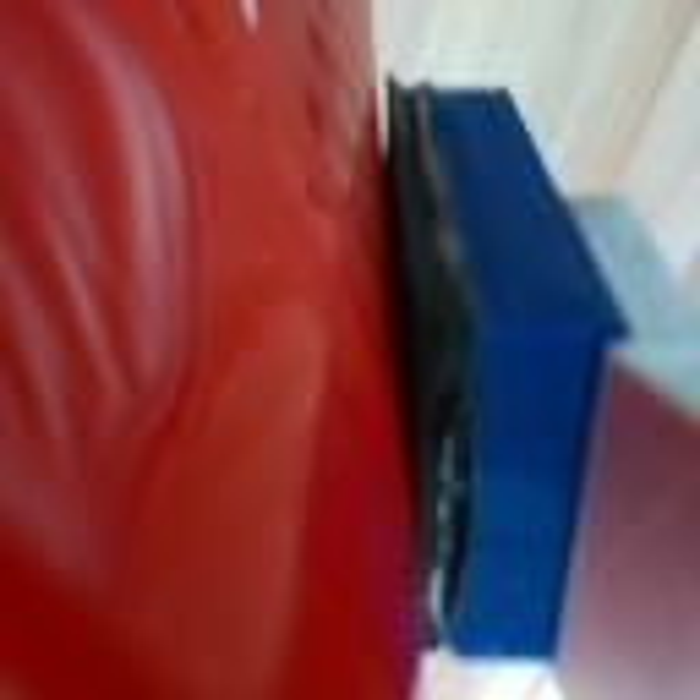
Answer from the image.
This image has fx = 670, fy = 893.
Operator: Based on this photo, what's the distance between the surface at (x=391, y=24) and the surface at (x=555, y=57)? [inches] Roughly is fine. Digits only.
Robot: 3
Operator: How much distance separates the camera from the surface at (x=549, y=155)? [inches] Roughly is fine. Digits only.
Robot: 15
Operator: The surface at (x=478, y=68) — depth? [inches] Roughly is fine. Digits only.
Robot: 14
